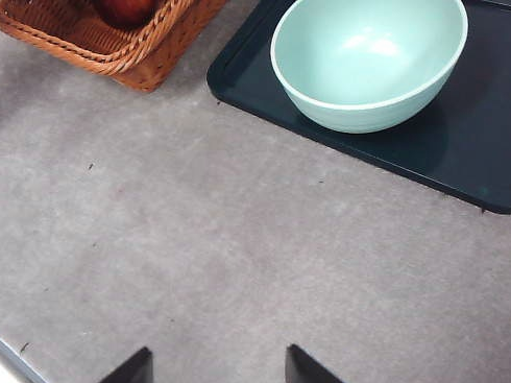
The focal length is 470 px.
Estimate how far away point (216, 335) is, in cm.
31.2
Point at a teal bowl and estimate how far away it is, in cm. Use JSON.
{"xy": [360, 65], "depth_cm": 36.2}
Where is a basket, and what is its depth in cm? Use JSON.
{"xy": [66, 28], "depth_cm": 47.6}
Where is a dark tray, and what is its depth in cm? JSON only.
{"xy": [471, 146], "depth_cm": 31.1}
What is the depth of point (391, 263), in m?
0.299
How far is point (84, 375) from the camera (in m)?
0.329
